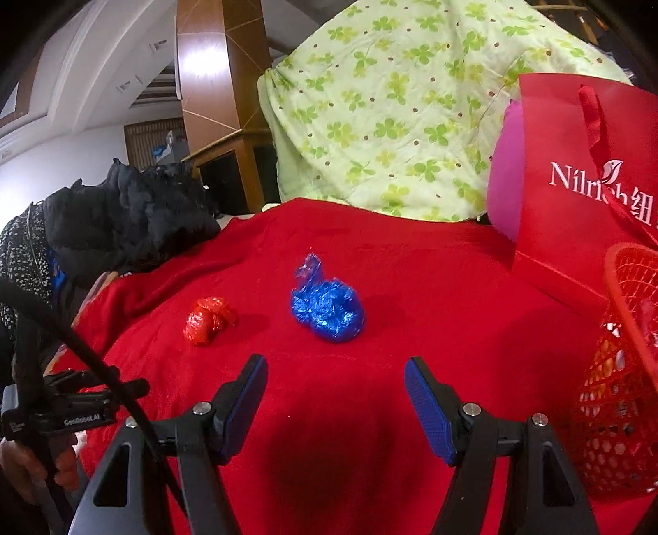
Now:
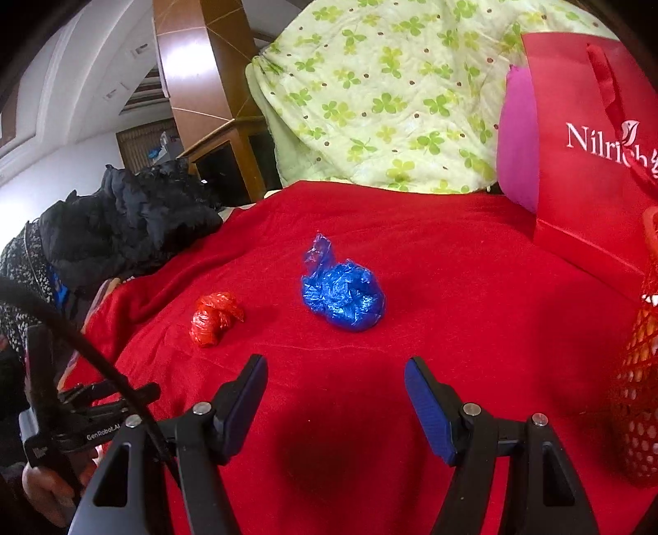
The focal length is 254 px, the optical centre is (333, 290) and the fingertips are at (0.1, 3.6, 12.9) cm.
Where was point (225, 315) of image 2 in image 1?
[218, 318]
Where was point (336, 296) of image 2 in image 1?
[321, 310]
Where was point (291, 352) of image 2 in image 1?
[278, 357]
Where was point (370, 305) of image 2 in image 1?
[351, 320]
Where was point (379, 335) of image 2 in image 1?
[357, 347]
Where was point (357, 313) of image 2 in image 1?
[339, 326]
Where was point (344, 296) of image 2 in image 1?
[328, 309]
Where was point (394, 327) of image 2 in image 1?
[371, 341]
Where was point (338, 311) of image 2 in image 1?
[321, 323]
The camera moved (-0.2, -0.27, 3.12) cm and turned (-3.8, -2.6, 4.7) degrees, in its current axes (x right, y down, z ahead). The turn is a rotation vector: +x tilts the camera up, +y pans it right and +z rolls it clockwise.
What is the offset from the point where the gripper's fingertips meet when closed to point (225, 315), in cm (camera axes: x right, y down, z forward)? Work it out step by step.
In image 1: (218, 318)
Lens distortion: small
Corrected for the turn = (218, 318) rotated by (3.8, 2.6, -4.7) degrees = (234, 309)
Parallax in x = 234 - 225 = 9 px, too small to triangulate
Estimated depth ≈ 33.2 cm
Right of the camera ≈ -15.1 cm
Down from the camera ≈ 3.5 cm
Offset = (right, down, depth) - fingertips = (-15.1, 3.5, 33.2) - (0.1, 3.6, 12.9) = (-15.2, -0.1, 20.3) cm
Is that point where the fingertips would close? no
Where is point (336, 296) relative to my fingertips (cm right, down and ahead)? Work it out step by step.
In image 1: (321, 310)
Lens distortion: small
Corrected for the turn = (321, 310) rotated by (3.8, 2.6, -4.7) degrees = (334, 294)
Parallax in x = 334 - 336 = -2 px, too small to triangulate
Estimated depth ≈ 24.3 cm
Right of the camera = (x - centre x) × depth / focal length = (336 - 333) × 24.3 / 254 = 0.3 cm
Down from the camera = (y - centre y) × depth / focal length = (296 - 290) × 24.3 / 254 = 0.6 cm
Offset = (right, down, depth) - fingertips = (0.3, 0.6, 24.3) - (0.1, 3.6, 12.9) = (0.2, -3.0, 11.4) cm
Is that point where the fingertips would close? no
